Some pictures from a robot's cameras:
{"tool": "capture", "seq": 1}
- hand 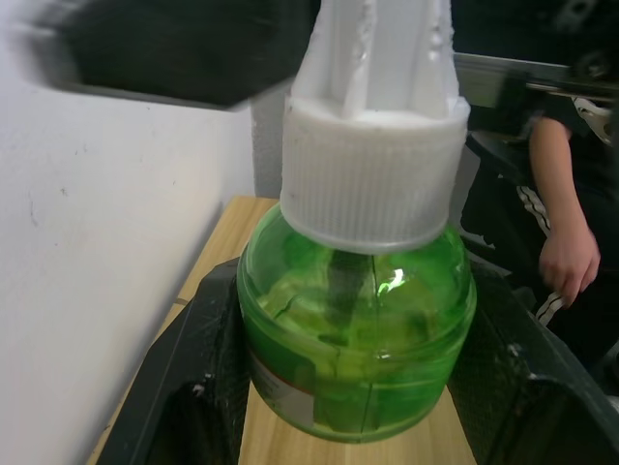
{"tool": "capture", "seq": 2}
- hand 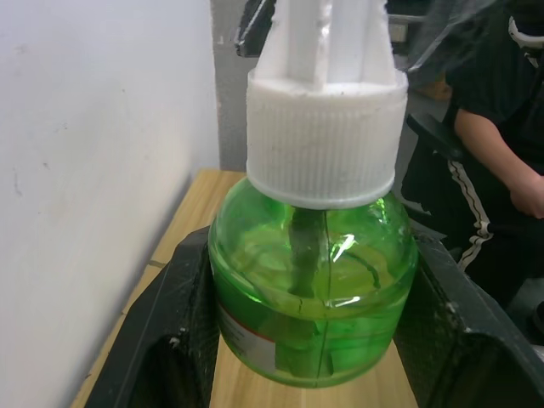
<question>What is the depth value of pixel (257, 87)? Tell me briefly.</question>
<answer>56 millimetres from the camera.</answer>
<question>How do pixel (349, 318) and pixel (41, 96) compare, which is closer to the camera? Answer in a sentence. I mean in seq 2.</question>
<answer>It's pixel (349, 318).</answer>
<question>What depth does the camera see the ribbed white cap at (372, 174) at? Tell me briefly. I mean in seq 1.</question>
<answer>About 53 millimetres.</answer>
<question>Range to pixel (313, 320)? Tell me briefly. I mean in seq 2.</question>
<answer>Roughly 61 millimetres.</answer>
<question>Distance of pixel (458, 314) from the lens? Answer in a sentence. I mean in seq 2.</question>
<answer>It's about 58 millimetres away.</answer>
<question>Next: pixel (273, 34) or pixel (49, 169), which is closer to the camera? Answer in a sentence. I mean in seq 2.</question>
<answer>That's pixel (273, 34).</answer>
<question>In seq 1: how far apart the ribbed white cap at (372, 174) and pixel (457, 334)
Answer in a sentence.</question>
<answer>They're about 31 millimetres apart.</answer>
